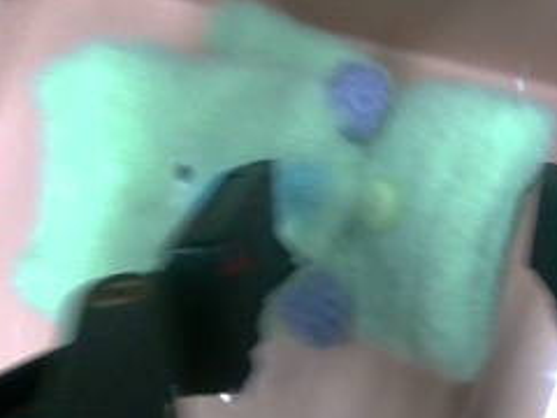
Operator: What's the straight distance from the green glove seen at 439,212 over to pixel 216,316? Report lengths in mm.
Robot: 45 mm
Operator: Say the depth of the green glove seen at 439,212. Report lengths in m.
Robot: 0.091 m
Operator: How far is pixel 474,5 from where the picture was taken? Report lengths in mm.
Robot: 104 mm
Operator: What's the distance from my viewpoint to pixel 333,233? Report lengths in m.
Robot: 0.102 m
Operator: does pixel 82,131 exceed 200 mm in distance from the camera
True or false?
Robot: false
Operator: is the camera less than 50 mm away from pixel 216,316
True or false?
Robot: false
